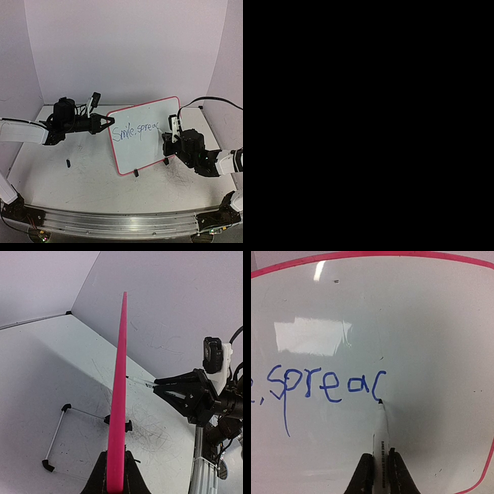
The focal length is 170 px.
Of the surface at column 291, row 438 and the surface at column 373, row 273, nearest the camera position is the surface at column 373, row 273.
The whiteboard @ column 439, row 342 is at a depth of 5.1 inches.
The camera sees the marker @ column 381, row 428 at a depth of 5.6 inches.
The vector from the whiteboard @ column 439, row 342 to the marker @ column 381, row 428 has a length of 3.4 inches.
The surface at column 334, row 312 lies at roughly 4.8 inches from the camera.
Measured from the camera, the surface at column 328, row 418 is 5.5 inches away.
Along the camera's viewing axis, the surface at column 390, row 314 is 4.9 inches out.
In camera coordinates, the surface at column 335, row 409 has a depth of 5.5 inches.
